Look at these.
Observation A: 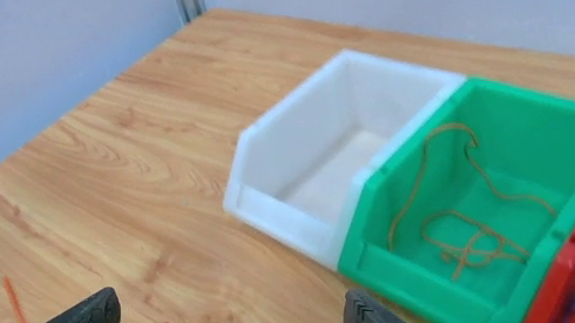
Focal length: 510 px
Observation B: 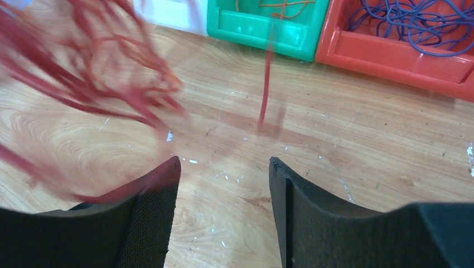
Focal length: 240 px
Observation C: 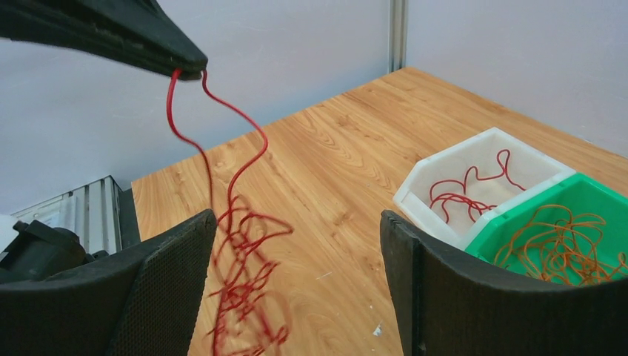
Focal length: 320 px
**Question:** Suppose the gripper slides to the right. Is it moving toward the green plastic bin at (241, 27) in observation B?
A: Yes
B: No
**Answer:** A

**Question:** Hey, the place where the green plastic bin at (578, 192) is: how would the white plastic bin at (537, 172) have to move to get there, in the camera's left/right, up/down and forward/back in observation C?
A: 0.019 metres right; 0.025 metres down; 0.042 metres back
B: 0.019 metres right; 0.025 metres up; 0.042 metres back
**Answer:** A

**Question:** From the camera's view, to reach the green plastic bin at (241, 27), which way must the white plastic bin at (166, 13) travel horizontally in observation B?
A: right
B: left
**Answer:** A

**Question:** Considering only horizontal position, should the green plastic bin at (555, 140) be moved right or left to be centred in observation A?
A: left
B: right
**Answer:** A

